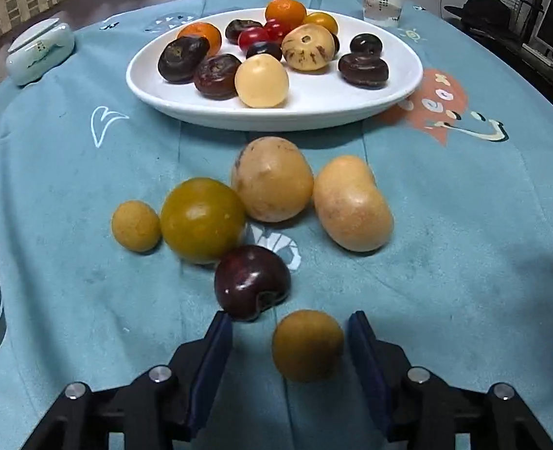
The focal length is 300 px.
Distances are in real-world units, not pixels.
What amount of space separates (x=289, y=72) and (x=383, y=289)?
0.659ft

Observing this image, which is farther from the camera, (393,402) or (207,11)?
(207,11)

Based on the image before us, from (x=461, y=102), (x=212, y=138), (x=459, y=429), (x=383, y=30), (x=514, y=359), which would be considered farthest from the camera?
(x=383, y=30)

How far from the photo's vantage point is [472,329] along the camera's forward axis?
4.47 inches

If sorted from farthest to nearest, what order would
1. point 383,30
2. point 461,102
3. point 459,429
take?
point 383,30 > point 461,102 > point 459,429

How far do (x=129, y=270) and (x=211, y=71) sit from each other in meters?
0.15

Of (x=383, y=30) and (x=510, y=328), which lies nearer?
(x=510, y=328)

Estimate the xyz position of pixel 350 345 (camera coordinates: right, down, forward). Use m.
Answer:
(0.030, 0.048, 0.111)

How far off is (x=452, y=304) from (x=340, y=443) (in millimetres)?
83

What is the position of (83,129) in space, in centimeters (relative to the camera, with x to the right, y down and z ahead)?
(-16.9, -8.5, 21.2)

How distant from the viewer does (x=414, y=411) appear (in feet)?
0.20

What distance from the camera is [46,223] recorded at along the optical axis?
0.513 ft

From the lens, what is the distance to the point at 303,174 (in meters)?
0.14

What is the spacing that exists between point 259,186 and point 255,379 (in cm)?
8.1

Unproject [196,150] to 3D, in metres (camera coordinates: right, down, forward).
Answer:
(-0.051, -0.048, 0.183)

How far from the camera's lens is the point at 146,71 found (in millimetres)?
221

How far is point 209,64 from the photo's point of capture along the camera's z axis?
0.21 m

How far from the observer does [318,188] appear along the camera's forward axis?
0.13m

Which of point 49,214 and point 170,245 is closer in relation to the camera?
point 170,245

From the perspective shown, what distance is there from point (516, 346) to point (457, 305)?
4.3 centimetres

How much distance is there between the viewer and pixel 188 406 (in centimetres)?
6.5

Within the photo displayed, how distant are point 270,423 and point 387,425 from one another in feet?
0.18

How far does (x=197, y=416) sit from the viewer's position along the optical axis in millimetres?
65
